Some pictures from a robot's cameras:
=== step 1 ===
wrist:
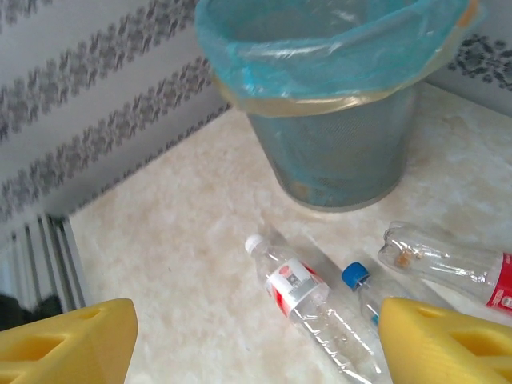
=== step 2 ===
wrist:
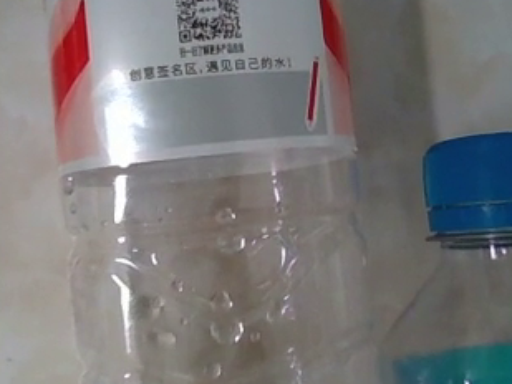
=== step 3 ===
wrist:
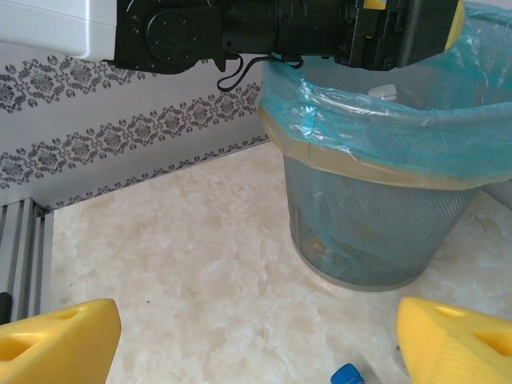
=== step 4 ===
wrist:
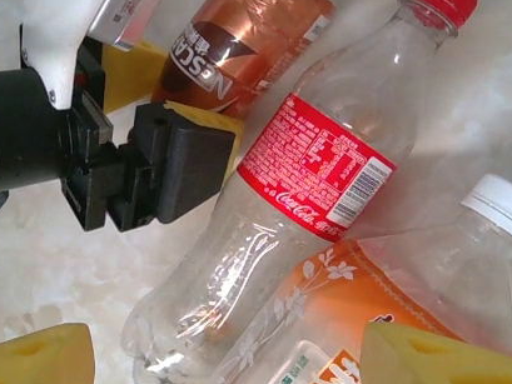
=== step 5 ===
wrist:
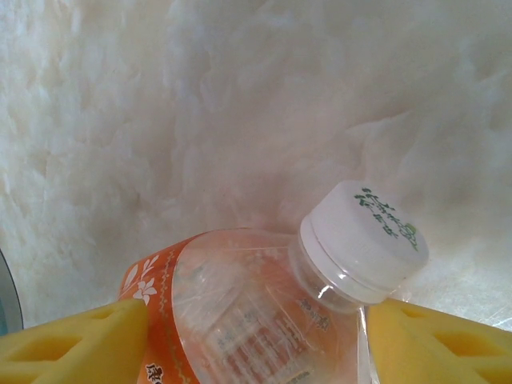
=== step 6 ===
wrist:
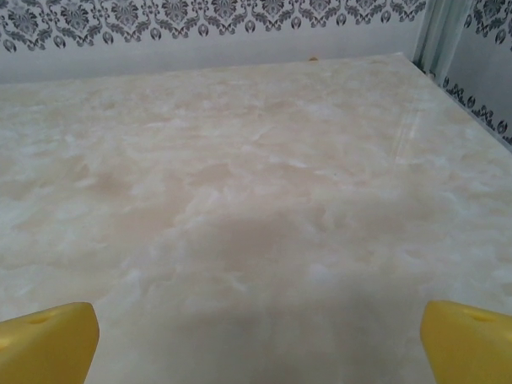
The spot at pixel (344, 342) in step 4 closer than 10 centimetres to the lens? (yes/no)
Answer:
No
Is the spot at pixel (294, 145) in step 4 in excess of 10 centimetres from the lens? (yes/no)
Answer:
Yes
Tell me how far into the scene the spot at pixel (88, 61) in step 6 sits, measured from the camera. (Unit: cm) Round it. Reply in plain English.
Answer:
Looking through the camera, the spot at pixel (88, 61) in step 6 is about 43 centimetres away.
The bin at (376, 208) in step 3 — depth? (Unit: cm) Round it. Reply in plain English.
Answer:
The photo places the bin at (376, 208) in step 3 at a depth of 30 centimetres.
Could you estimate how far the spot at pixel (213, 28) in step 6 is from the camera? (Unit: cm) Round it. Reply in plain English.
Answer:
The spot at pixel (213, 28) in step 6 sits 42 centimetres from the camera.
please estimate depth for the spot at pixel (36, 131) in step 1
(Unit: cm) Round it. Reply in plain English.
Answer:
From the lens, the spot at pixel (36, 131) in step 1 is about 57 centimetres away.
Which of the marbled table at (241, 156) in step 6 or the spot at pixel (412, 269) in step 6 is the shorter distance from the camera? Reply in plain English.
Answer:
Depth-wise, of the marbled table at (241, 156) in step 6 and the spot at pixel (412, 269) in step 6, the nearer is the spot at pixel (412, 269) in step 6.
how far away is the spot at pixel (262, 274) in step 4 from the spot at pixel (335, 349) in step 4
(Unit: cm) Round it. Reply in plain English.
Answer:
The estimated distance from the spot at pixel (262, 274) in step 4 to the spot at pixel (335, 349) in step 4 is 6 centimetres.
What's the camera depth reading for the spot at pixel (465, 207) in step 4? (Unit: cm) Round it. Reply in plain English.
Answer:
As far as I can tell, the spot at pixel (465, 207) in step 4 is 21 centimetres from the camera.
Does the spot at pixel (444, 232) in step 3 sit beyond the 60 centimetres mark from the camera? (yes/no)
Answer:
No
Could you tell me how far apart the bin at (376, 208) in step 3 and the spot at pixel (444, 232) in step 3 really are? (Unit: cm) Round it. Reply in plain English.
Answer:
distance from the bin at (376, 208) in step 3 to the spot at pixel (444, 232) in step 3 is roughly 11 centimetres
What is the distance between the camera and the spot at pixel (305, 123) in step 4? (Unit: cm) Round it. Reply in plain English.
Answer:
The camera is separated from the spot at pixel (305, 123) in step 4 by 22 centimetres.
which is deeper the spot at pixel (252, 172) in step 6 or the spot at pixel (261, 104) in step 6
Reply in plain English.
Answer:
Between the spot at pixel (252, 172) in step 6 and the spot at pixel (261, 104) in step 6, the more distant from the lens is the spot at pixel (261, 104) in step 6.
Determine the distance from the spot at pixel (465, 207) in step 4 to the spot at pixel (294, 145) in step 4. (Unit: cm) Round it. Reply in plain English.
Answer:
distance from the spot at pixel (465, 207) in step 4 to the spot at pixel (294, 145) in step 4 is roughly 7 centimetres
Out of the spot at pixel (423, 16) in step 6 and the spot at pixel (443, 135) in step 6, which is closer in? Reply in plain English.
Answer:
Depth-wise, of the spot at pixel (423, 16) in step 6 and the spot at pixel (443, 135) in step 6, the nearer is the spot at pixel (443, 135) in step 6.
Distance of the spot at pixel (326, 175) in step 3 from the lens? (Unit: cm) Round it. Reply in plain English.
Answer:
The spot at pixel (326, 175) in step 3 appears at a camera distance of 30 centimetres.
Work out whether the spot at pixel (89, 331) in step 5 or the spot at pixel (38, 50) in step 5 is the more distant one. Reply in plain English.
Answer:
Of the spot at pixel (89, 331) in step 5 and the spot at pixel (38, 50) in step 5, the one farther from the camera is the spot at pixel (38, 50) in step 5.
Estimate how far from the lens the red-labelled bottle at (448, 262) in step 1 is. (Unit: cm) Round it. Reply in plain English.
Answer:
The red-labelled bottle at (448, 262) in step 1 sits 35 centimetres from the camera.
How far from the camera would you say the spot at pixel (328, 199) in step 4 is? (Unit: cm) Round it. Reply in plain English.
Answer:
In camera coordinates, the spot at pixel (328, 199) in step 4 has a depth of 22 centimetres.
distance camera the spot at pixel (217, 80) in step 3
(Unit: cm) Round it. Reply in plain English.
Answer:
From the lens, the spot at pixel (217, 80) in step 3 is about 62 centimetres away.
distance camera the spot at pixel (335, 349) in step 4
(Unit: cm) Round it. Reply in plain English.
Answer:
Measured from the camera, the spot at pixel (335, 349) in step 4 is 19 centimetres away.
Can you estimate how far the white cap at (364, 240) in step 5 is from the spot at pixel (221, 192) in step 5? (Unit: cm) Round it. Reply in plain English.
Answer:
The actual distance between the spot at pixel (221, 192) in step 5 and the white cap at (364, 240) in step 5 is close to 10 centimetres.
